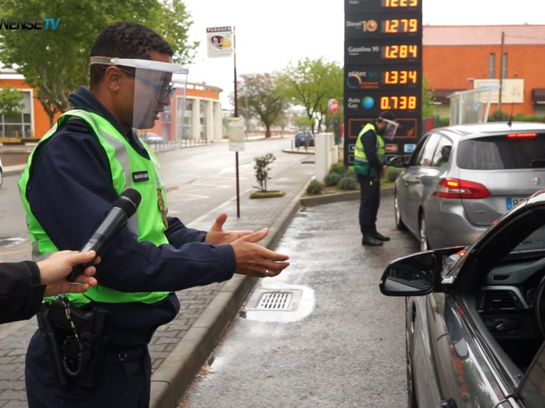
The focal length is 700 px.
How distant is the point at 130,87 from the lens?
7.97ft

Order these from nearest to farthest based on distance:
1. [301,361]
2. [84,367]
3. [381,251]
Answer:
[84,367] → [301,361] → [381,251]

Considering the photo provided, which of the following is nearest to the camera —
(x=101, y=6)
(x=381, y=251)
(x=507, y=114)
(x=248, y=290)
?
(x=248, y=290)

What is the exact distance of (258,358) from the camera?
5315 millimetres

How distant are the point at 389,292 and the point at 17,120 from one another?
72081 mm

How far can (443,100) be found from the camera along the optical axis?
66.2 metres

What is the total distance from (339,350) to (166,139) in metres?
2.85

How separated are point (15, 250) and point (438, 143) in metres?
6.18

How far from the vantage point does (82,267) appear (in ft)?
6.03

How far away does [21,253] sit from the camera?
1006 centimetres

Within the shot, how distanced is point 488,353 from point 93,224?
132 cm

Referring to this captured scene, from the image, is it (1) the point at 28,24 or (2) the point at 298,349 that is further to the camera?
(1) the point at 28,24

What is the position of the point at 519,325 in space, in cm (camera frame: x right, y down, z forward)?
(102, 50, 286)

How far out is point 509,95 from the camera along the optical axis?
204 feet

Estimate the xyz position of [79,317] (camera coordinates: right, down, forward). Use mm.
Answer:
(-601, 355, 2231)

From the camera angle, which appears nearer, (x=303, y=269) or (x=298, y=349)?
(x=298, y=349)

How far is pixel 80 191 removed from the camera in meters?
2.08

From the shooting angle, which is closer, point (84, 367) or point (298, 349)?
point (84, 367)

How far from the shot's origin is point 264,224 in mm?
11440

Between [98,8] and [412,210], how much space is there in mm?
28467

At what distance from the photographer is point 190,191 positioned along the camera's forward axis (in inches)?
768

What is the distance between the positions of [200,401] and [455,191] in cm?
364

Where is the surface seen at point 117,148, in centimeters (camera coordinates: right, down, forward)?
(-50, -18, 227)
